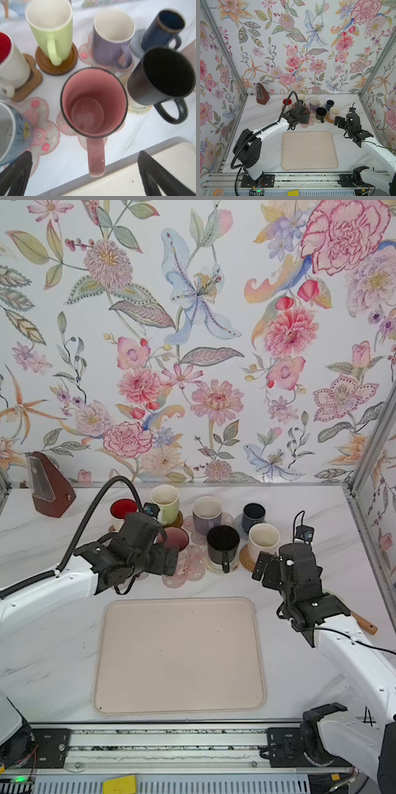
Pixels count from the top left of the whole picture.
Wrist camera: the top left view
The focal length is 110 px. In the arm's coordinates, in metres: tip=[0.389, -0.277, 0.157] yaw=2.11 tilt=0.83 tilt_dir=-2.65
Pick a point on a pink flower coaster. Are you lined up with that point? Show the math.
Pink flower coaster: at (64, 125)
Going straight down, the gripper lands at: (80, 147)
Offset right in the picture ≈ -0.036 m
Offset up in the picture ≈ 0.043 m
Picture right, in the arm's axes = (cos(yaw), sin(yaw)) = (cos(2.11), sin(2.11)) = (-0.513, 0.858)
Picture up, in the arm's axes = (-sin(yaw), cos(yaw)) = (-0.858, -0.513)
Move = offset right × picture right + offset up × picture up = -0.036 × (-0.513, 0.858) + 0.043 × (-0.858, -0.513) = (-0.018, -0.053) m
Goal = tip + move = (0.389, -0.277) + (-0.018, -0.053) = (0.371, -0.330) m
Length of the move = √((-0.018)² + (-0.053)²) = 0.056 m
Lined up (within 0.02 m)? 0.056 ≥ 0.02, so no
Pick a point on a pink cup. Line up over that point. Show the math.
Pink cup: at (93, 101)
Going straight down, the gripper lands at: (80, 147)
Offset right in the picture ≈ 0.030 m
Offset up in the picture ≈ 0.091 m
Picture right, in the arm's axes = (cos(yaw), sin(yaw)) = (cos(2.11), sin(2.11)) = (-0.513, 0.858)
Picture up, in the arm's axes = (-sin(yaw), cos(yaw)) = (-0.858, -0.513)
Move = offset right × picture right + offset up × picture up = 0.030 × (-0.513, 0.858) + 0.091 × (-0.858, -0.513) = (-0.093, -0.021) m
Goal = tip + move = (0.389, -0.277) + (-0.093, -0.021) = (0.296, -0.298) m
Length of the move = √((-0.093)² + (-0.021)²) = 0.095 m
Lined up already (within 0.02 m)? 0.095 ≥ 0.02, so no
